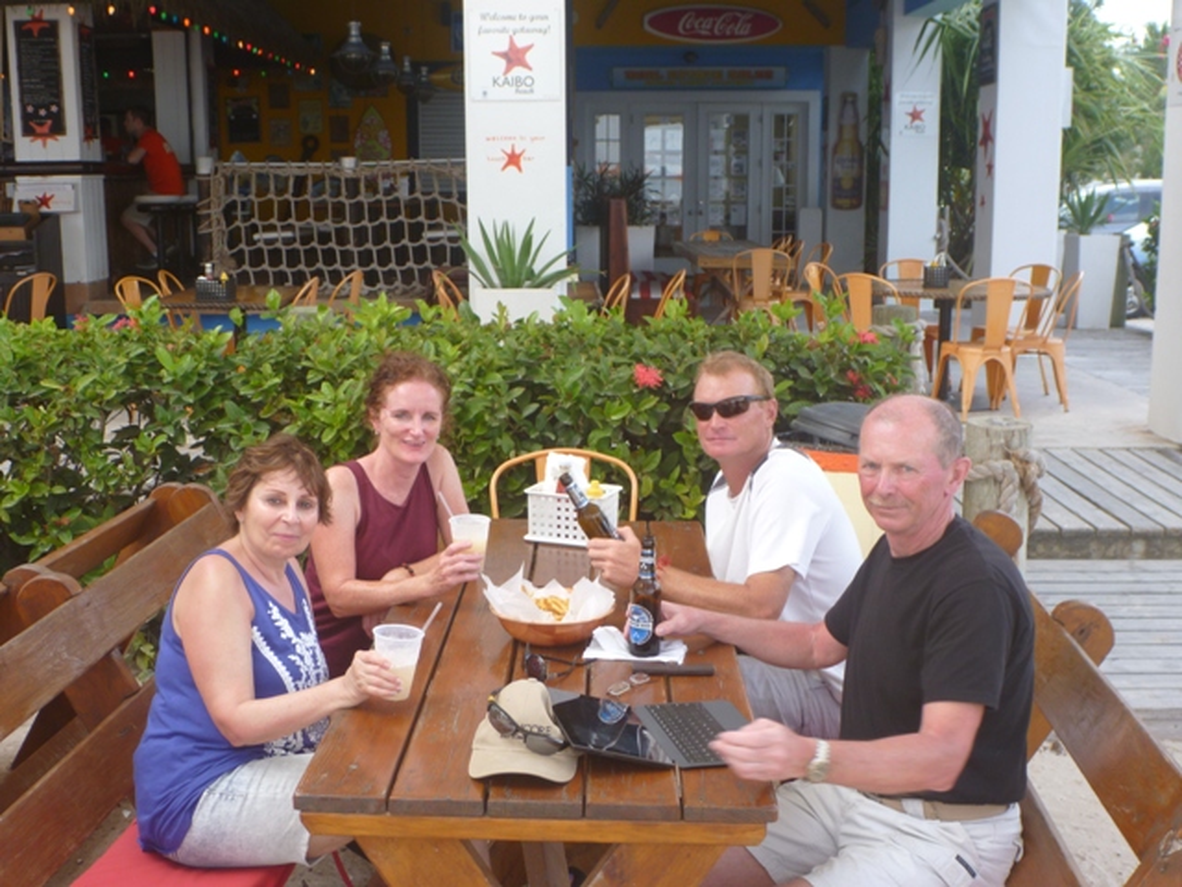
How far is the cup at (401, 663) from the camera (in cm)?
240.9
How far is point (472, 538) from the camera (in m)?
3.113
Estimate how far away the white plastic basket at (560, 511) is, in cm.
368.6
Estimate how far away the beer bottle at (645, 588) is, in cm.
269.8
